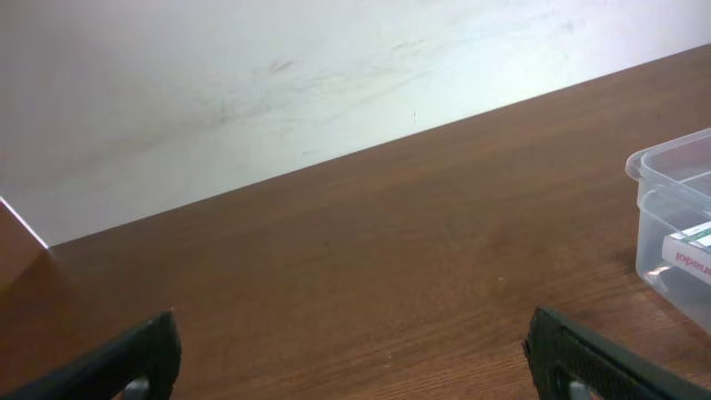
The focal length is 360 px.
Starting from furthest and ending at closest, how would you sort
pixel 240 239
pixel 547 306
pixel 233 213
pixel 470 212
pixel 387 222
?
pixel 233 213
pixel 240 239
pixel 387 222
pixel 470 212
pixel 547 306

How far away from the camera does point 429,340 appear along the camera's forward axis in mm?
281

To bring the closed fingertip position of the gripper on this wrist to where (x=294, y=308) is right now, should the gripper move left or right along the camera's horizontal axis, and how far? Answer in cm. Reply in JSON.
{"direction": "left", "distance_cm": 5.9}

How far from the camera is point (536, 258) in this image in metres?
0.322

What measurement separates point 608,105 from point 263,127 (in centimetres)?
52.4

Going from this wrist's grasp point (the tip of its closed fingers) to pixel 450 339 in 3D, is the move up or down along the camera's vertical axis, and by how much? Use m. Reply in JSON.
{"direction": "down", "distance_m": 0.073}

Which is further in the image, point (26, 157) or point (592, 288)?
point (26, 157)

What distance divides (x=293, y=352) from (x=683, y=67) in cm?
70.3

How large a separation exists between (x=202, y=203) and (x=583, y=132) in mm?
594

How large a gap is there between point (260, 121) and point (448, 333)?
44.2 centimetres

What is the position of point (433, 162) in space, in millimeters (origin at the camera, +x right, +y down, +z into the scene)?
(112, -55, 521)

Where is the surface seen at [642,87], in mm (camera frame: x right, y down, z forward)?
(435, -172, 541)

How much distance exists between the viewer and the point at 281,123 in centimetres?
58.9

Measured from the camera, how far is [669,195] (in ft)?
0.715

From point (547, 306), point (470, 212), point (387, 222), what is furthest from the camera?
point (387, 222)

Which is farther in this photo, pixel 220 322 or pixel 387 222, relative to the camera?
pixel 387 222

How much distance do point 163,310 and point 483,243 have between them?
1.168ft

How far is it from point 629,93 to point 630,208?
29.8 cm

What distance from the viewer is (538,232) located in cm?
34.8

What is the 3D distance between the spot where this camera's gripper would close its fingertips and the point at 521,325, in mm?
224

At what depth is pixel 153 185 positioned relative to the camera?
0.611m

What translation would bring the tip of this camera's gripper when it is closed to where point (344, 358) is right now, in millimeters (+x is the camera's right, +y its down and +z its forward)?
(-8, 93, 193)

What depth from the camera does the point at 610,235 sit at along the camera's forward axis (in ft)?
1.050

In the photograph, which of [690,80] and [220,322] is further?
[690,80]

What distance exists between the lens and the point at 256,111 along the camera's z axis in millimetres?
574

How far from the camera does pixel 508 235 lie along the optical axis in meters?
0.356

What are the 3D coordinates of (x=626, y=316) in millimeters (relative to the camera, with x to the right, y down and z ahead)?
(192, 82, 253)
